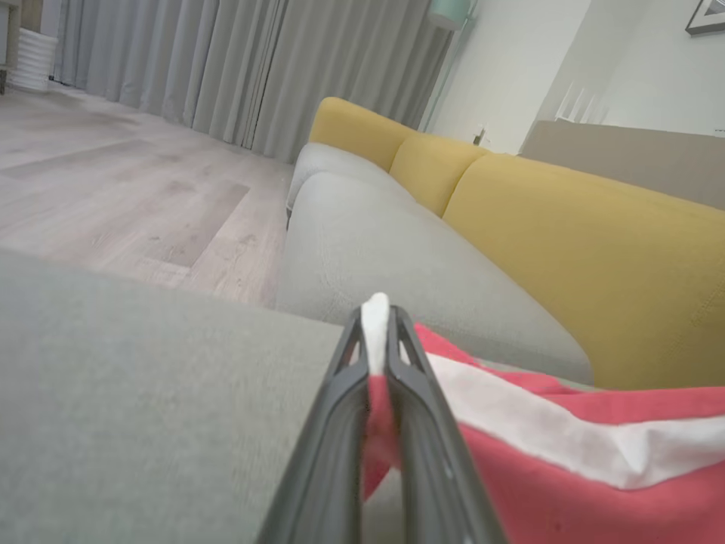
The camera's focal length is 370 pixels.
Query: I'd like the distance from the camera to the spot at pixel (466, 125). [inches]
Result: 99.0 in.
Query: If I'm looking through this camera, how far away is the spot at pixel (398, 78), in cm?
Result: 338.8 cm.
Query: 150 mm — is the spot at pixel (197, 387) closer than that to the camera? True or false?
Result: False.
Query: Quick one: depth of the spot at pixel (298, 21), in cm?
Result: 311.6 cm.
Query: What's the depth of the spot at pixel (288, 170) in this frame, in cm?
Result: 317.0 cm.
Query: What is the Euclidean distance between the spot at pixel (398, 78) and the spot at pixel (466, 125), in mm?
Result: 1218 mm.
